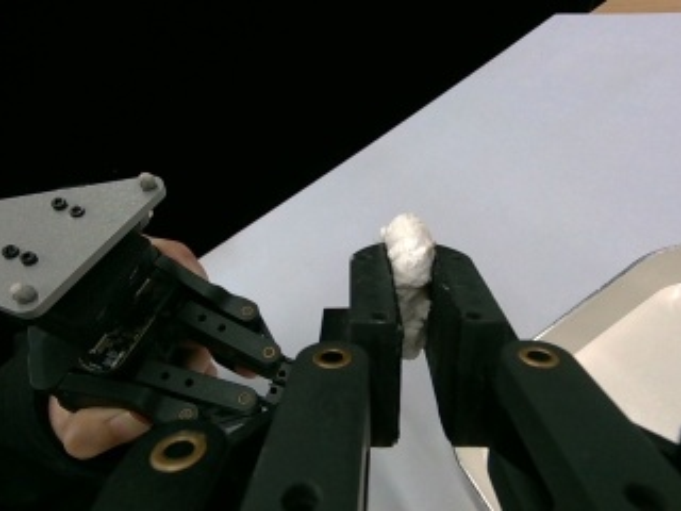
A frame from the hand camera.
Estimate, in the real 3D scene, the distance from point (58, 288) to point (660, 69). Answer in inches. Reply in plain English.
16 inches or so.
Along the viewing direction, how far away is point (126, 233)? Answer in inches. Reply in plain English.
Approximately 7 inches.
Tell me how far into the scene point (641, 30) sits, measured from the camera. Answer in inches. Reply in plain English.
It's roughly 15 inches from the lens.
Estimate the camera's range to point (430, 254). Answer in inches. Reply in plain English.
It's 4 inches away.
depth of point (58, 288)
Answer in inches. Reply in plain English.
6 inches or so.
